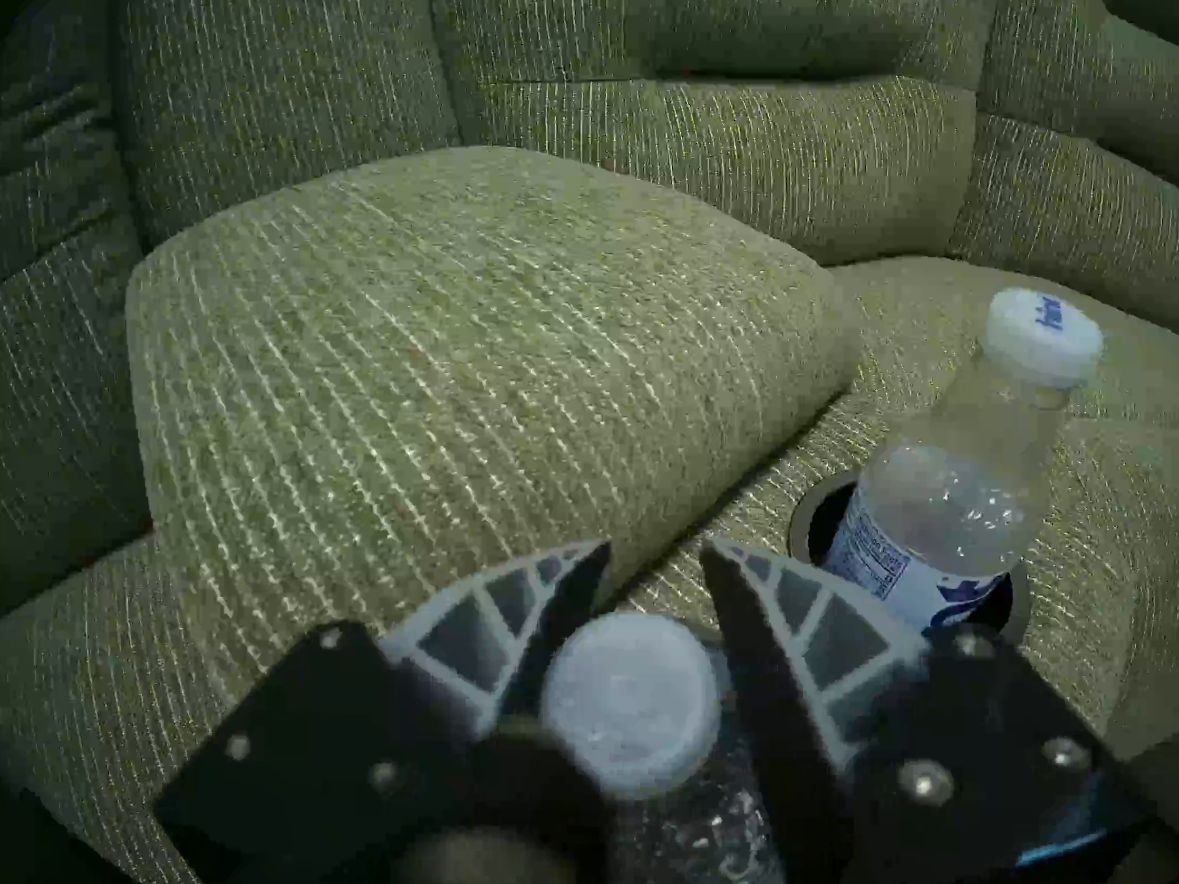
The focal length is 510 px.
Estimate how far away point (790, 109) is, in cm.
51.4
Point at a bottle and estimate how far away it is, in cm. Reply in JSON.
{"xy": [947, 504], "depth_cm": 16.7}
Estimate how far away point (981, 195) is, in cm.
64.6
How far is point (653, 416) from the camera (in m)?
0.178
